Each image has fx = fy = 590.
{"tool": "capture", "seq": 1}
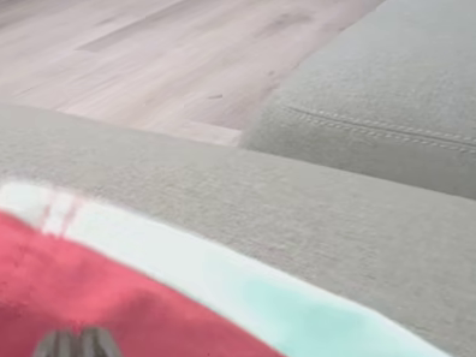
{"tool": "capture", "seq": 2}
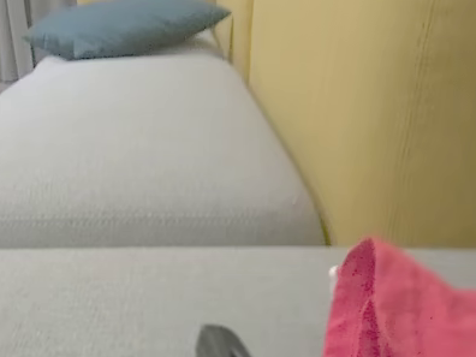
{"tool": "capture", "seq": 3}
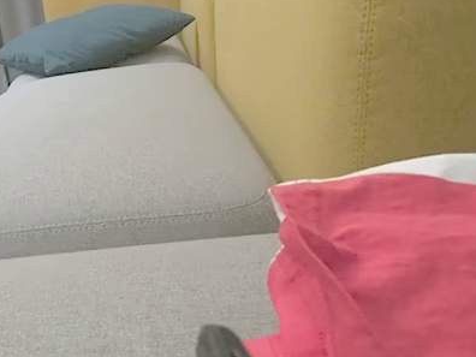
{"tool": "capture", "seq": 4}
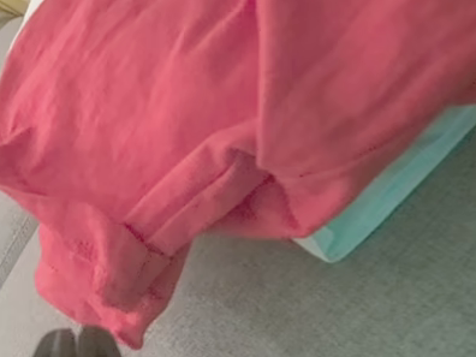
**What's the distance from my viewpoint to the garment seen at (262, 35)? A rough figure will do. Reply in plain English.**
15 centimetres or so.

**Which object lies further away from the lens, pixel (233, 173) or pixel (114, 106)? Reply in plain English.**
Pixel (114, 106) is farther.

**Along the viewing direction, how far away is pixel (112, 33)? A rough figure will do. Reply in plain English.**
Looks like 19 centimetres.

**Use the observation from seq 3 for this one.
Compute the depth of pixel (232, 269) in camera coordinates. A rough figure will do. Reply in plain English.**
Roughly 41 centimetres.

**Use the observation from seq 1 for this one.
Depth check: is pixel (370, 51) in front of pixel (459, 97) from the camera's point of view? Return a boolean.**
False

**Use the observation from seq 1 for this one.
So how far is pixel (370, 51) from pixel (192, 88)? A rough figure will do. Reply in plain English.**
Estimated: 99 centimetres.

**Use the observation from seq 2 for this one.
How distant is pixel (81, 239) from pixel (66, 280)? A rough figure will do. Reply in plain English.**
Just about 24 centimetres.

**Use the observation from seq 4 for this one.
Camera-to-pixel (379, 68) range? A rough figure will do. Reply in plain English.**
I'd say 14 centimetres.

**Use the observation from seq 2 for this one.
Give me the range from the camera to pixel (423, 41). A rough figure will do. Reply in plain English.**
Close to 57 centimetres.

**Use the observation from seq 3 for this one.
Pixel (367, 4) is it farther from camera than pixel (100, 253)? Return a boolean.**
True

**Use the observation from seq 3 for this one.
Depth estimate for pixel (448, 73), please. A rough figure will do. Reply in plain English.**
58 centimetres.

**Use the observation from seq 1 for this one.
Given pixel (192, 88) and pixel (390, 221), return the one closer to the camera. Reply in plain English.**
Going with pixel (390, 221).

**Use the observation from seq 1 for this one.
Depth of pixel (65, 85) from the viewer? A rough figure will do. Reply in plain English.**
Looks like 160 centimetres.

